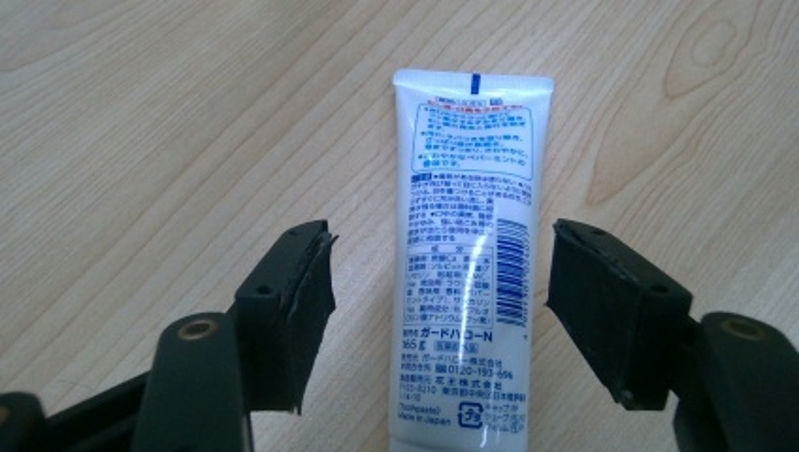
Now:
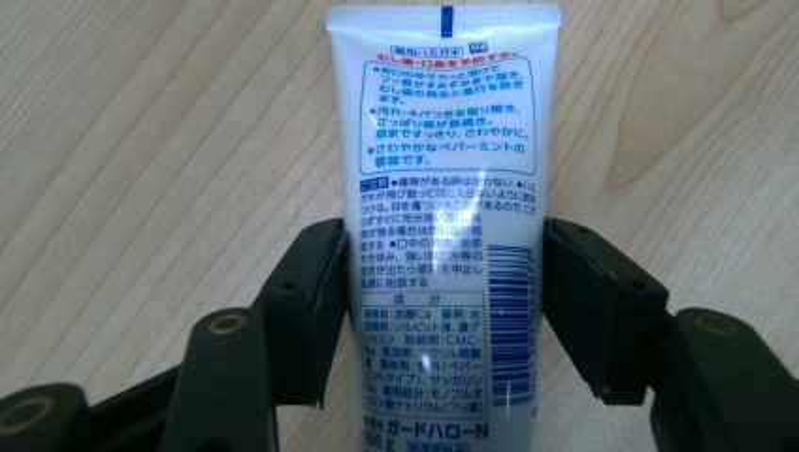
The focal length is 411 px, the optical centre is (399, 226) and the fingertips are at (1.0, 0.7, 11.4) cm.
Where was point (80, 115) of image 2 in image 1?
[211, 128]
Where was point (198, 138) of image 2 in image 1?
[293, 149]
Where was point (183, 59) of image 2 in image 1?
[289, 97]
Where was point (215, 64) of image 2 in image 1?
[311, 102]
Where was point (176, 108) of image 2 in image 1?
[279, 128]
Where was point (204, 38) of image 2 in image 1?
[305, 85]
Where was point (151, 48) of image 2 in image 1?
[268, 88]
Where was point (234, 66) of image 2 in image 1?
[324, 104]
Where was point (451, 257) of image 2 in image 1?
[471, 224]
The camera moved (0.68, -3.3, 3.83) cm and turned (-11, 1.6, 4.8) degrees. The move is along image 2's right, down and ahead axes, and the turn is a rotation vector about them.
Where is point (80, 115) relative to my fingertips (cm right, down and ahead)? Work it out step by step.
Match in image 1: (211, 128)
Lens distortion: small
With the camera's turn undone = (211, 128) rotated by (11, -1.6, -4.8) degrees = (173, 56)
Disparity in x = 173 - 80 = 93 px
Pixels from centre = 173 - 399 = -226 px
Depth = (focal length * move right - pixels from centre * move ahead) / disparity = (411 * 0.68 - (-226) * 3.83) / 93 = (279.48 - (-865.58)) / 93 = 1145.06 / 93 = 12.3 cm
Right of the camera ~ -9.7 cm
Down from the camera ~ -3.4 cm
Offset = (right, down, depth) - fingertips = (-9.7, -3.4, 12.3) - (1.0, 0.7, 11.4) = (-10.7, -4.1, 0.9) cm
Between the fingers? no
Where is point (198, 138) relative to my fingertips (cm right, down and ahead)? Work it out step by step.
Match in image 1: (293, 149)
Lens distortion: small
With the camera's turn undone = (293, 149) rotated by (11, -1.6, -4.8) degrees = (264, 73)
Disparity in x = 264 - 198 = 66 px
Pixels from centre = 264 - 399 = -135 px
Depth = (focal length * move right - pixels from centre * move ahead) / disparity = (411 * 0.68 - (-135) * 3.83) / 66 = (279.48 - (-517.05)) / 66 = 796.53 / 66 = 12.1 cm
Right of the camera = (x - centre x) * depth / focal length = (198 - 399) * 12.1 / 411 = -5.9 cm
Down from the camera = (y - centre y) * depth / focal length = (138 - 226) * 12.1 / 411 = -2.6 cm
Offset = (right, down, depth) - fingertips = (-5.9, -2.6, 12.1) - (1.0, 0.7, 11.4) = (-6.9, -3.3, 0.7) cm
Between the fingers? no
